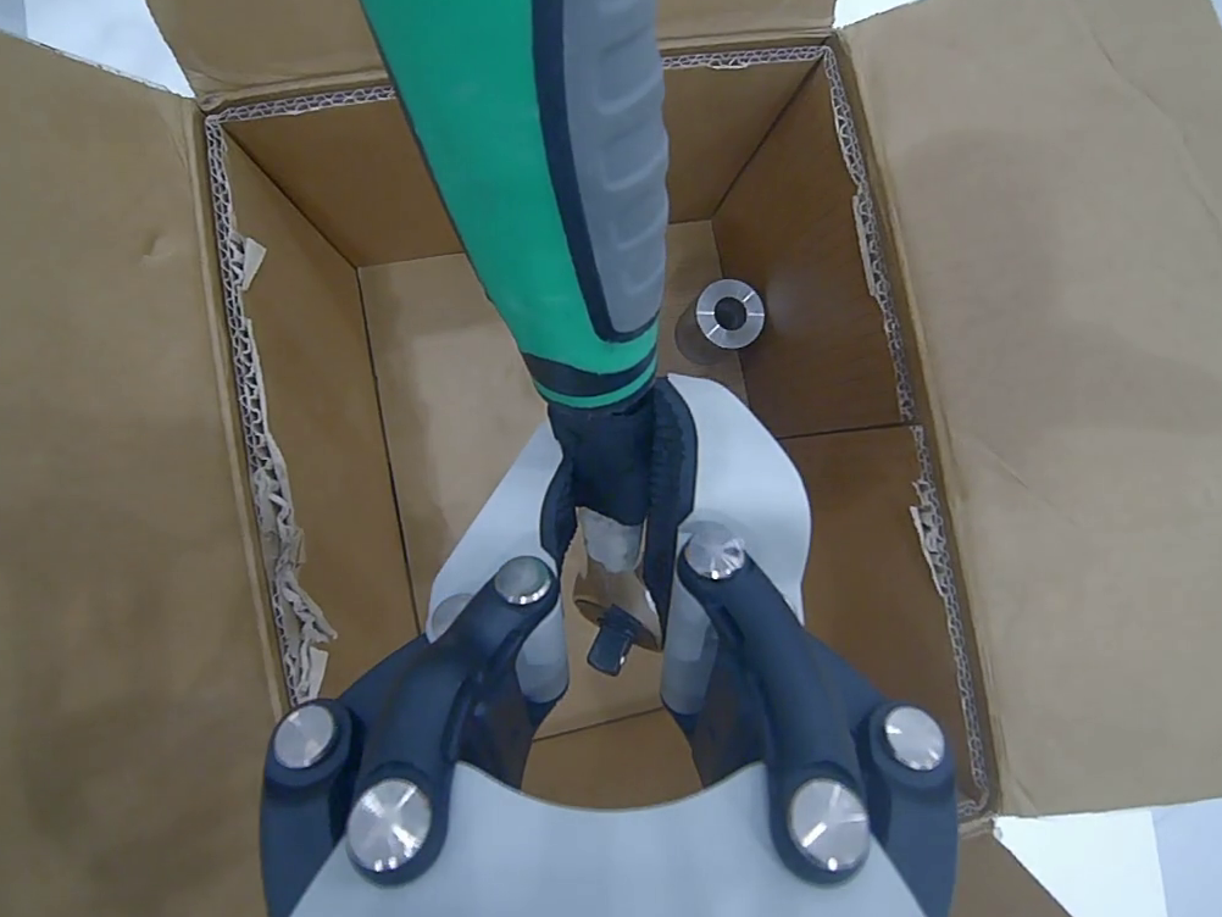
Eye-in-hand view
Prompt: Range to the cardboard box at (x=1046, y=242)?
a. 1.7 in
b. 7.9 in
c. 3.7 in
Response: b

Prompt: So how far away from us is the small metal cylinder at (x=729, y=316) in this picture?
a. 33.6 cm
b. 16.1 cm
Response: a

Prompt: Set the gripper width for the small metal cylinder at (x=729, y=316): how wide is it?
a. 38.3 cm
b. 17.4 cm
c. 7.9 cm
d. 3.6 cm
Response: d

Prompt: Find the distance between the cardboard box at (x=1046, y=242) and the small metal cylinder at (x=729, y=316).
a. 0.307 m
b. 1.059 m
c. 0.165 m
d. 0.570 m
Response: c

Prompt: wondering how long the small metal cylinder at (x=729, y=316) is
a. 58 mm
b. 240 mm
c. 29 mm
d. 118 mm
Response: a

